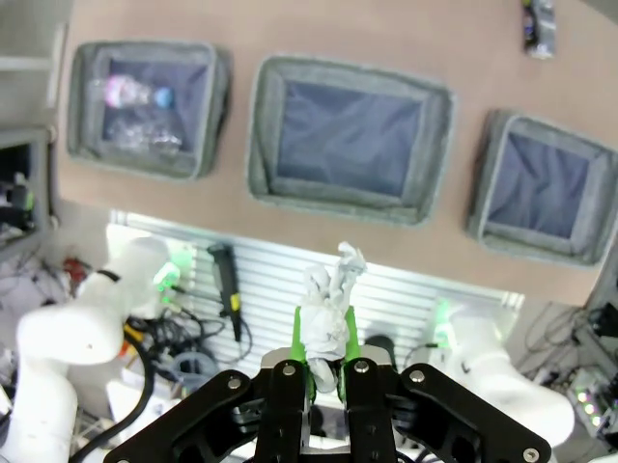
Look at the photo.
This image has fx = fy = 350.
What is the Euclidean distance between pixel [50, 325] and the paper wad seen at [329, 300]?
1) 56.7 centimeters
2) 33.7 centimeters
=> 1
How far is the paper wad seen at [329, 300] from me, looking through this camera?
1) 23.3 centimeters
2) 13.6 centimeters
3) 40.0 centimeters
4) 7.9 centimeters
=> 2
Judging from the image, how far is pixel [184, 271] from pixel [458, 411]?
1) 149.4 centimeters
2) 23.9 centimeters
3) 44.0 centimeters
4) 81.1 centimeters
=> 4
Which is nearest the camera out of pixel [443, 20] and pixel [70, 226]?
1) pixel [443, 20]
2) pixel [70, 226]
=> 1
